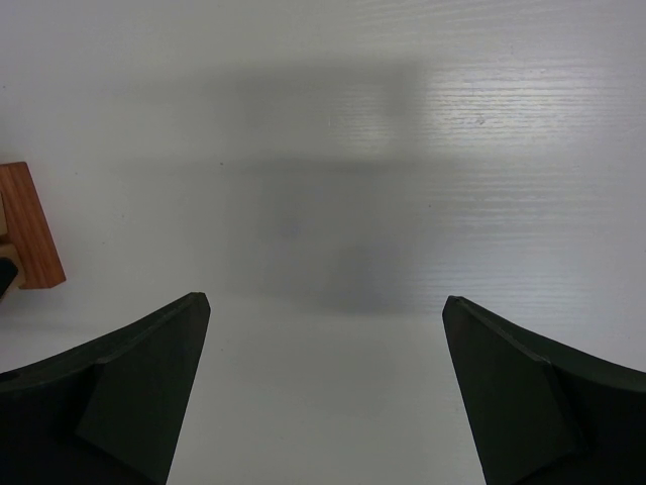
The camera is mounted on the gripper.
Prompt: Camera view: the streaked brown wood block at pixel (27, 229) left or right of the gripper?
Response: left

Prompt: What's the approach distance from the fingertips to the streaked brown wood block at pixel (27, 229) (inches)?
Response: about 4.2 in

